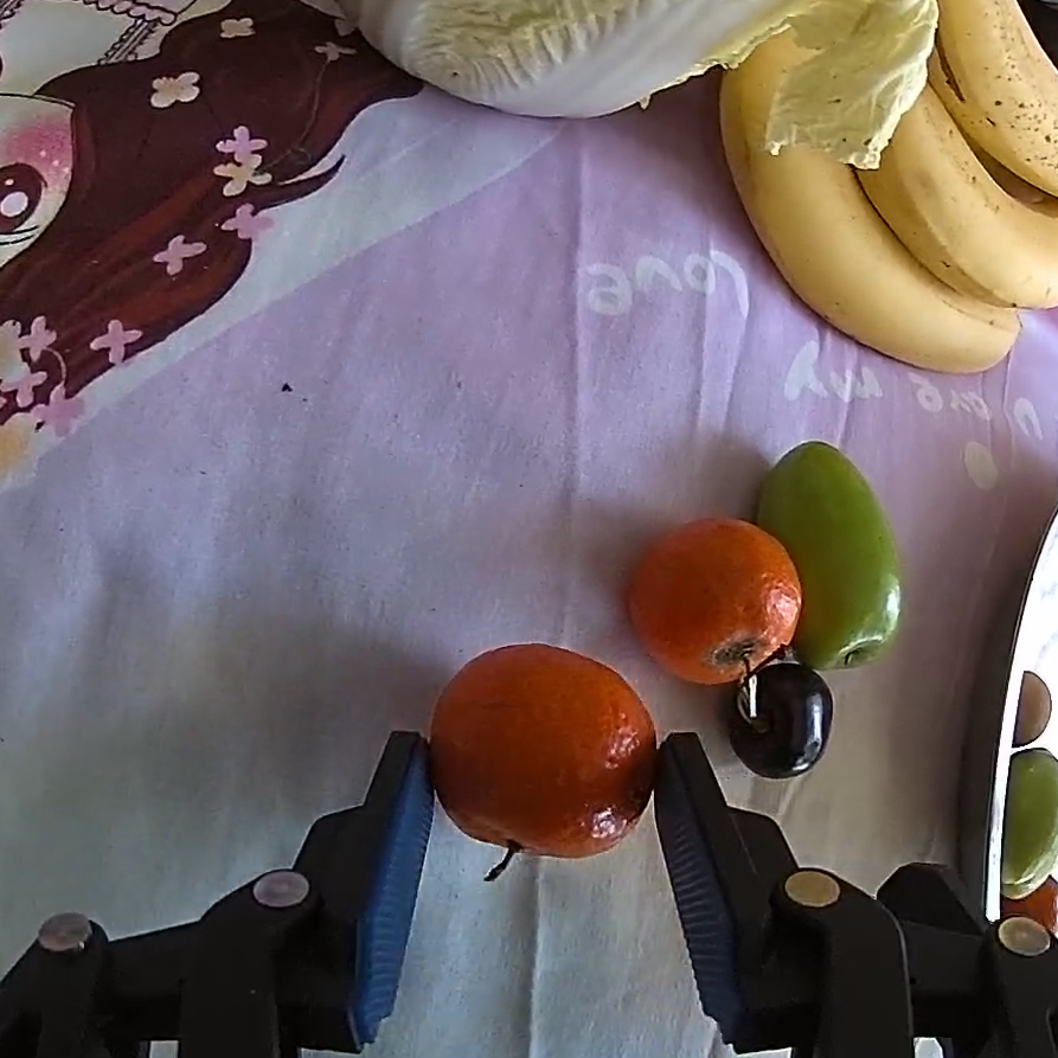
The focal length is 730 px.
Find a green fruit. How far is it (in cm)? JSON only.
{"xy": [820, 505], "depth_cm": 16.6}
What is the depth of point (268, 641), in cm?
13.6
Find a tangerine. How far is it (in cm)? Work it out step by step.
Position in the image: (715, 595)
Endpoints: (638, 637), (791, 560)
Span in the image = √((791 − 638)² + (637 − 560)²) = 171 px
True span ≈ 3.7 cm
Depth = focal length × true span / span in the image = 730 × 3.7 / 171 = 15.8 cm
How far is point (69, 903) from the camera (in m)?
0.111
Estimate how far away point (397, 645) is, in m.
0.145
